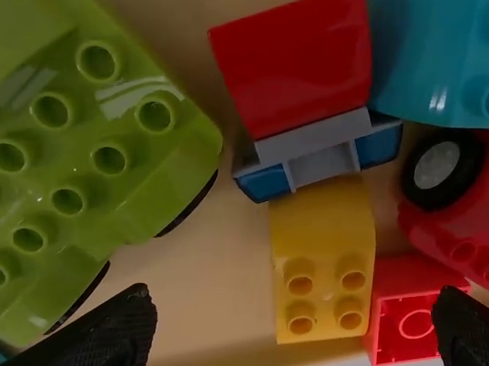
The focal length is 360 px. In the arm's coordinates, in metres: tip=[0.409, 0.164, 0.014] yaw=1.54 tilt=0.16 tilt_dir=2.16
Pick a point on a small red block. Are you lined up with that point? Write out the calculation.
Small red block: pixel (406, 314)
Spot straight below the gripper: (286, 274)
Gap right in the picture ≈ 0.041 m
Gap up in the picture ≈ -0.020 m
Picture right, in the arm's axes = (cos(yaw), sin(yaw)) = (cos(1.54), sin(1.54)) = (0.031, 1.000)
Picture up, in the arm's axes = (-sin(yaw), cos(yaw)) = (-1.000, 0.031)
Move = gap right × picture right + gap up × picture up = 0.041 × (0.031, 1.000) + (-0.020) × (-1.000, 0.031) = (0.021, 0.040) m
Goal = tip + move = (0.409, 0.164) + (0.021, 0.040) = (0.430, 0.204) m
Distance to move = √(0.021² + 0.040²) = 0.045 m
Lined up (within 0.02 m)? 0.045 ≥ 0.02, so no
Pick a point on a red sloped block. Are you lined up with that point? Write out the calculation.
Red sloped block: pixel (296, 59)
Spot straight below the gripper: (286, 274)
Gap right in the picture ≈ 0.002 m
Gap up in the picture ≈ 0.062 m
Picture right, in the arm's axes = (cos(yaw), sin(yaw)) = (cos(1.54), sin(1.54)) = (0.031, 1.000)
Picture up, in the arm's axes = (-sin(yaw), cos(yaw)) = (-1.000, 0.031)
Move = gap right × picture right + gap up × picture up = 0.002 × (0.031, 1.000) + 0.062 × (-1.000, 0.031) = (-0.062, 0.004) m
Goal = tip + move = (0.409, 0.164) + (-0.062, 0.004) = (0.347, 0.168) m
Distance to move = √((-0.062)² + 0.004²) = 0.062 m
Lined up (within 0.02 m)? 0.062 ≥ 0.02, so no
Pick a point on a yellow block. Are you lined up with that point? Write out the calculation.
Yellow block: pixel (322, 259)
Spot straight below the gripper: (286, 274)
Gap right in the picture ≈ 0.012 m
Gap up in the picture ≈ 0.004 m
Picture right, in the arm's axes = (cos(yaw), sin(yaw)) = (cos(1.54), sin(1.54)) = (0.031, 1.000)
Picture up, in the arm's axes = (-sin(yaw), cos(yaw)) = (-1.000, 0.031)
Move = gap right × picture right + gap up × picture up = 0.012 × (0.031, 1.000) + 0.004 × (-1.000, 0.031) = (-0.004, 0.012) m
Goal = tip + move = (0.409, 0.164) + (-0.004, 0.012) = (0.405, 0.176) m
Distance to move = √((-0.004)² + 0.012²) = 0.013 m
Lined up (within 0.02 m)? 0.013 < 0.02, so yes
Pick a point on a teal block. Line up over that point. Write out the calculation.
Teal block: pixel (455, 50)
Spot straight below the gripper: (286, 274)
Gap right in the picture ≈ 0.038 m
Gap up in the picture ≈ 0.064 m
Picture right, in the arm's axes = (cos(yaw), sin(yaw)) = (cos(1.54), sin(1.54)) = (0.031, 1.000)
Picture up, in the arm's axes = (-sin(yaw), cos(yaw)) = (-1.000, 0.031)
Move = gap right × picture right + gap up × picture up = 0.038 × (0.031, 1.000) + 0.064 × (-1.000, 0.031) = (-0.063, 0.040) m
Goal = tip + move = (0.409, 0.164) + (-0.063, 0.040) = (0.346, 0.204) m
Distance to move = √((-0.063)² + 0.040²) = 0.075 m
Lined up before the move (within 0.02 m)? 0.075 ≥ 0.02, so no
